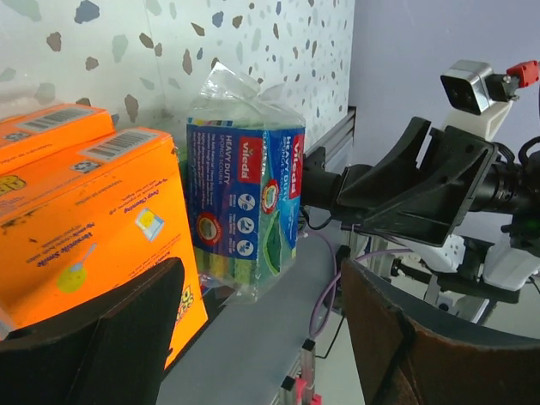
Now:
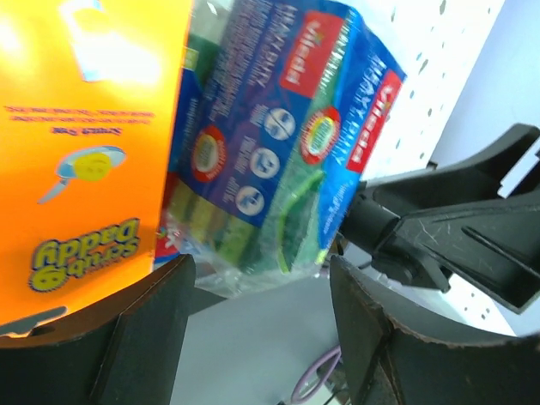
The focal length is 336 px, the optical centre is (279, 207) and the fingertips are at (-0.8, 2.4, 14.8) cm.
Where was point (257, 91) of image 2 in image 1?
[225, 186]
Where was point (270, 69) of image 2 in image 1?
[228, 173]
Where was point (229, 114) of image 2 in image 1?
[212, 203]
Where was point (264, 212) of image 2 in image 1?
[255, 251]
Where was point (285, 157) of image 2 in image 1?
[256, 219]
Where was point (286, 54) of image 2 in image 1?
[235, 163]
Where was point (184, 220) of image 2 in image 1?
[205, 268]
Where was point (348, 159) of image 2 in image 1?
[288, 194]
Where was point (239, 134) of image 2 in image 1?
[224, 213]
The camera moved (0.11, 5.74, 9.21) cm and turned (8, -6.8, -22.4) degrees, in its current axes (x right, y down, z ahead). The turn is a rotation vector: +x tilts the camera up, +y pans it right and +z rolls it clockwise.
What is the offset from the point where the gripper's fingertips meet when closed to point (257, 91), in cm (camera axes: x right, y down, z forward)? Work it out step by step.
Same point in image 1: (225, 186)
Lens distortion: small
With the camera's turn undone = (225, 186) rotated by (-8, 6.8, 22.4) degrees = (267, 221)
Parallax in y = 221 - 91 = 130 px
Pixels from centre = 221 - 207 = 14 px
Depth = (focal length · move down - pixels from centre · move ahead) / parallax = (336 · 5.74 - 14 · 9.21) / 130 = (1928.64 - 128.94) / 130 = 1799.7 / 130 = 13.8 cm
Right of the camera = (x - centre x) · depth / focal length = (257 - 279) · 13.8 / 336 = -0.9 cm
Down from the camera = (y - centre y) · depth / focal length = (91 - 207) · 13.8 / 336 = -4.8 cm
Offset = (right, down, depth) - fingertips = (-0.9, -4.8, 13.8) - (-0.8, 2.4, 14.8) = (-0.1, -7.2, -1.0) cm
Would the fingertips close on that exact spot? no
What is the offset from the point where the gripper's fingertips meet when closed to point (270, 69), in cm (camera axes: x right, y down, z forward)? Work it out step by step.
Same point in image 1: (228, 173)
Lens distortion: small
With the camera's turn undone = (228, 173) rotated by (-8, 6.8, 22.4) degrees = (275, 210)
Parallax in y = 210 - 69 = 141 px
Pixels from centre = 210 - 207 = 3 px
Depth = (focal length · move down - pixels from centre · move ahead) / parallax = (336 · 5.74 - 3 · 9.21) / 141 = (1928.64 - 27.63) / 141 = 1901.01 / 141 = 13.5 cm
Right of the camera = (x - centre x) · depth / focal length = (270 - 279) · 13.5 / 336 = -0.4 cm
Down from the camera = (y - centre y) · depth / focal length = (69 - 207) · 13.5 / 336 = -5.5 cm
Offset = (right, down, depth) - fingertips = (-0.4, -5.5, 13.5) - (-0.8, 2.4, 14.8) = (0.4, -7.9, -1.3) cm
Would the fingertips close on that exact spot? no
